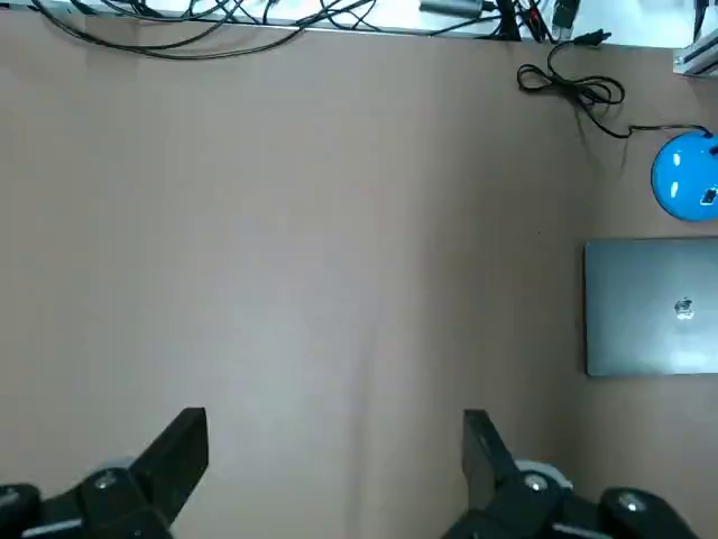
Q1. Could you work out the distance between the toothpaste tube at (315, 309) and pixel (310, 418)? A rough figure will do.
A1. not in this picture

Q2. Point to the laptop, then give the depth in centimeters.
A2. (656, 307), 68 centimetres

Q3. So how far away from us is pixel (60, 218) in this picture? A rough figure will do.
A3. about 67 centimetres

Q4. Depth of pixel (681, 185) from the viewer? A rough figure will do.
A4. about 67 centimetres

